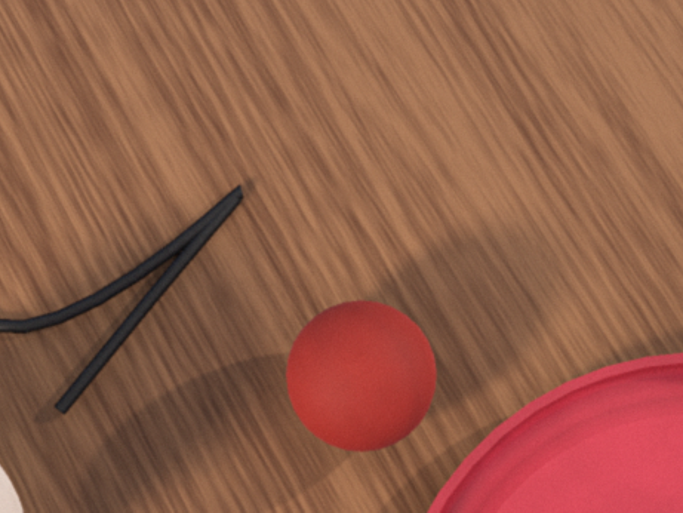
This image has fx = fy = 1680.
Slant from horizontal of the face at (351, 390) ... 23 degrees
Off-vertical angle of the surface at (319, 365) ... 55 degrees
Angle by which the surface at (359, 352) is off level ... 8 degrees
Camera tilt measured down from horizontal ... 75 degrees
